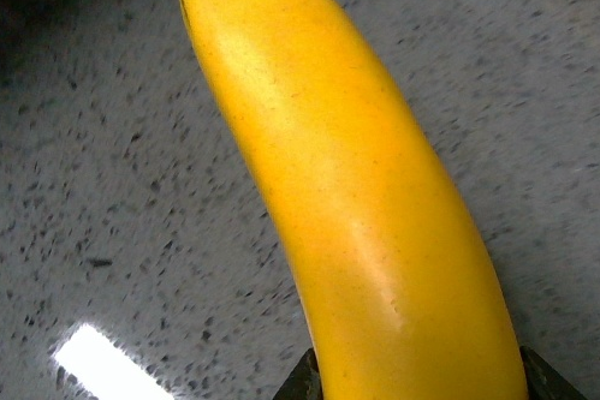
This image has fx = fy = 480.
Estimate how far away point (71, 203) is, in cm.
13.0
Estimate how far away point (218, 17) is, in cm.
8.8
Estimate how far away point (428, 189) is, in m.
0.080
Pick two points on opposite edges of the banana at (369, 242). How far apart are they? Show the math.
Actual size: about 3.2 cm
Edge pixels: (290, 265), (468, 214)
Apparent size = sqrt((468 - 290)^2 + (265 - 214)^2) = 185 px
